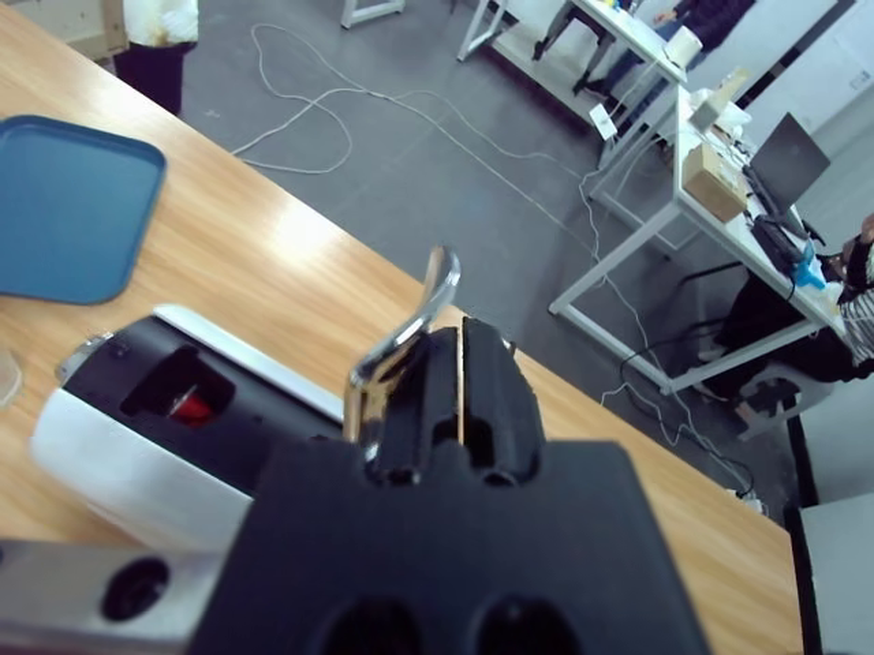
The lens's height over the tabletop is 41.9 centimetres.
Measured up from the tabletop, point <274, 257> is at 0.0 centimetres.
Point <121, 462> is 20.4 centimetres above the tabletop.
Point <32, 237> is 0.0 centimetres above the tabletop.
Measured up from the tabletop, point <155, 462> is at 20.9 centimetres.
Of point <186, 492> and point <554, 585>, point <186, 492> is lower.
